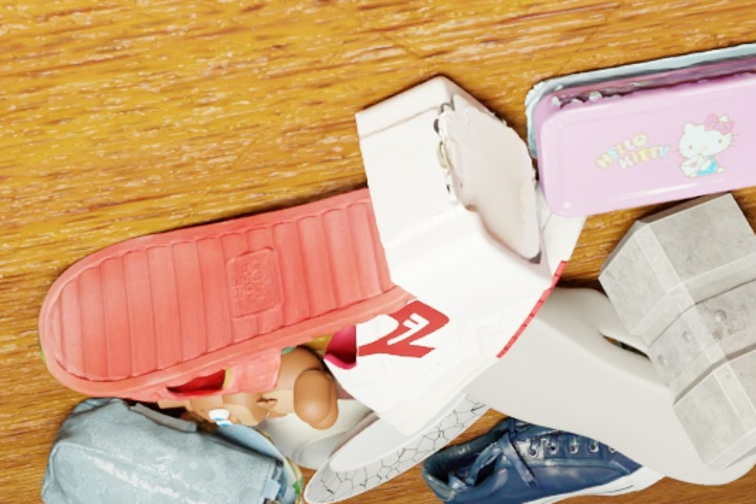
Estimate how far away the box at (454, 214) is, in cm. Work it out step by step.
Edge pixels: (429, 79), (481, 317)
Real size across the line of sight ≈ 12.8 cm
Size in pixels = sqrt((481 - 429)^2 + (317 - 79)^2) = 244 px
Focal length ≈ 1300 px
Depth = focal length * real size / size in pixels = 1300 * 12.8 / 244 = 68.2 cm
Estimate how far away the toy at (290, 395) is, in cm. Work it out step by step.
Edge pixels: (194, 416), (320, 356)
Real size across the line of sight ≈ 10.3 cm
Size in pixels = sqrt((320 - 194)^2 + (416 - 356)^2) = 140 px
Depth = focal length * real size / size in pixels = 1300 * 10.3 / 140 = 95.6 cm
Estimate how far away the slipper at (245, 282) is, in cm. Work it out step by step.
Edge pixels: (41, 349), (389, 273)
Real size across the line of sight ≈ 20.8 cm
Size in pixels = sqrt((389 - 41)^2 + (349 - 273)^2) = 356 px
Depth = focal length * real size / size in pixels = 1300 * 20.8 / 356 = 76.0 cm
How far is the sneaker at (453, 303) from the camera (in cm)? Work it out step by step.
Edge pixels: (529, 175), (367, 406)
Real size across the line of sight ≈ 17.7 cm
Size in pixels = sqrt((529 - 367)^2 + (406 - 175)^2) = 282 px
Depth = focal length * real size / size in pixels = 1300 * 17.7 / 282 = 81.6 cm
